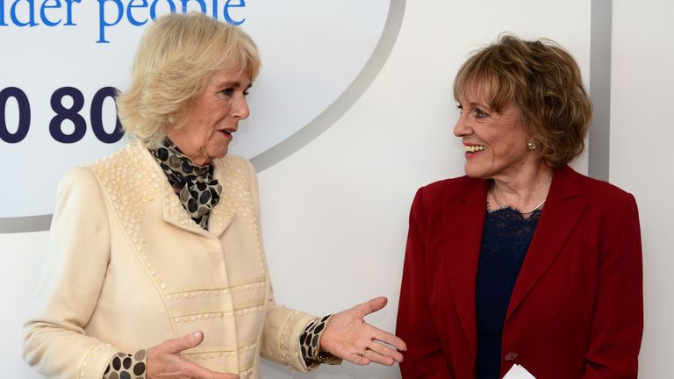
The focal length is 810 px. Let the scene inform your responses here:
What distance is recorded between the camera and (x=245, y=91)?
2406 mm

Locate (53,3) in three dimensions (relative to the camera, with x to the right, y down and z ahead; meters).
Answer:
(-0.93, -0.61, 2.66)

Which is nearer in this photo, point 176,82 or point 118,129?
point 176,82

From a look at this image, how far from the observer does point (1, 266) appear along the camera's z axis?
2.64 metres

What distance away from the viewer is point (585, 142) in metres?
2.81

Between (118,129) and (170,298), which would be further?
(118,129)

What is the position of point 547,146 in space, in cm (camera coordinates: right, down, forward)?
(62, -13, 241)

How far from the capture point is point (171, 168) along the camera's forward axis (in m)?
2.24

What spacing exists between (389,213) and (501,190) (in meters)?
0.44

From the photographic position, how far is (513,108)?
2412mm

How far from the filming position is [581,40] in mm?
2797

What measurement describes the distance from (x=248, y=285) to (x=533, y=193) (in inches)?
36.1

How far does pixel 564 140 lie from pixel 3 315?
1870mm

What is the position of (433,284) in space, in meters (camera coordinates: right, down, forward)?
(0.30, 0.29, 2.49)

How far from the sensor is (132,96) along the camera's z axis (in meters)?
2.24

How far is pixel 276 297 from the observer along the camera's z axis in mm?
2797

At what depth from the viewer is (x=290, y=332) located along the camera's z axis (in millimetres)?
2391

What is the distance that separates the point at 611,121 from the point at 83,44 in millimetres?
1799

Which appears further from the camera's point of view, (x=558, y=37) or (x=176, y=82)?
(x=558, y=37)

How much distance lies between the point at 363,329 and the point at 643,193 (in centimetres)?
118

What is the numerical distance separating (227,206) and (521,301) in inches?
34.9
